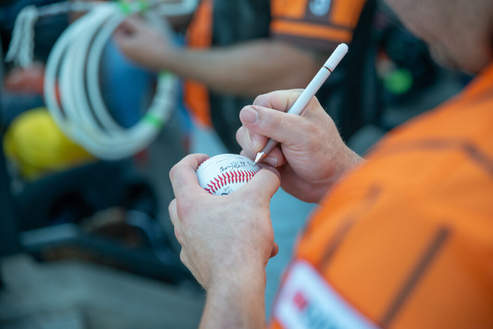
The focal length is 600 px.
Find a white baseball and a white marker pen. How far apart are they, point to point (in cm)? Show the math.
White baseball: at (225, 173), depth ≈ 63.2 cm
White marker pen: at (308, 94), depth ≈ 61.9 cm
Gap in the image plane ≈ 11.9 cm
Depth gap = 63.2 − 61.9 = 1.3 cm
Distance = √(gap in the image plane² + depth gap²) = √(11.9² + 1.3²) = 12.0 cm
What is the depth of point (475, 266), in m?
0.445
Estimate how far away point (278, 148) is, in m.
0.649
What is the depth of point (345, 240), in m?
0.482
